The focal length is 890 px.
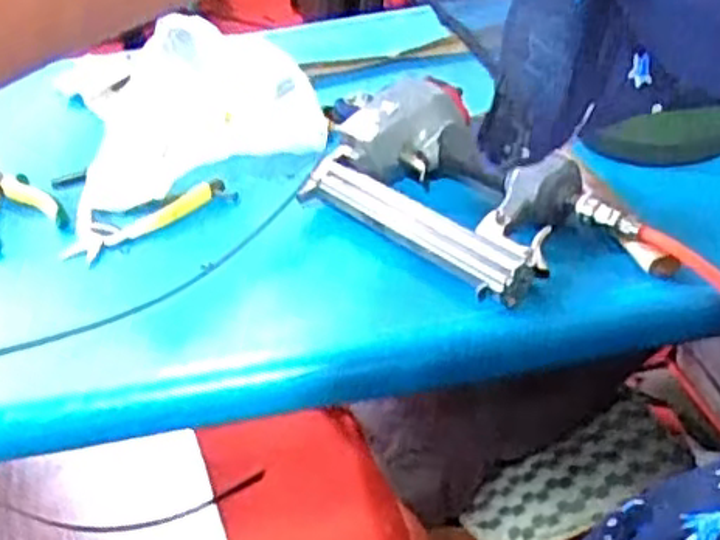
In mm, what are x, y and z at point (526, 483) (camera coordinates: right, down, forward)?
(177, 226, 942)

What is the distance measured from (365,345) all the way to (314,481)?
0.553 m

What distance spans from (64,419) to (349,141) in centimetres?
32.2

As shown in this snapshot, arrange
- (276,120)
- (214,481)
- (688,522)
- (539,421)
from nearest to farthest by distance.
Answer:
(688,522), (276,120), (539,421), (214,481)

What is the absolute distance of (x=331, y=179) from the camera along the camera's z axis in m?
0.736

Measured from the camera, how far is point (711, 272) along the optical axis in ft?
2.014

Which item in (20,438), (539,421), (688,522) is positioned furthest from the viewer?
(539,421)

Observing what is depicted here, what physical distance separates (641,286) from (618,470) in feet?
1.180

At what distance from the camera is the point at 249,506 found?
111.5cm

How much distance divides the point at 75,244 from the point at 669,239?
0.467 meters

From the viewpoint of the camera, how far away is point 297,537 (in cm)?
111.7

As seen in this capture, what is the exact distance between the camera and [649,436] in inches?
37.70

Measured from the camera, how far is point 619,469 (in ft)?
3.033

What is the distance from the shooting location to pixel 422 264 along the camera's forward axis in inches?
26.26

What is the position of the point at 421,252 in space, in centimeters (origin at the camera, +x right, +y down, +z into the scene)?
(4.6, -1.3, 66.8)

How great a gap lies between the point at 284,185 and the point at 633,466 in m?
0.468

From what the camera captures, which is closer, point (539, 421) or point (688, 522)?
point (688, 522)

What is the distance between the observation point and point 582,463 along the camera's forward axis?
3.083ft

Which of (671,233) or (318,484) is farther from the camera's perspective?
(318,484)

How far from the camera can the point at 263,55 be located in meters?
0.812

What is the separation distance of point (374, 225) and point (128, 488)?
2.066 feet

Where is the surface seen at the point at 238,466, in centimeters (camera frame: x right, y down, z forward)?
(-15.2, 24.6, 112.0)

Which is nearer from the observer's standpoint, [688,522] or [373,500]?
[688,522]
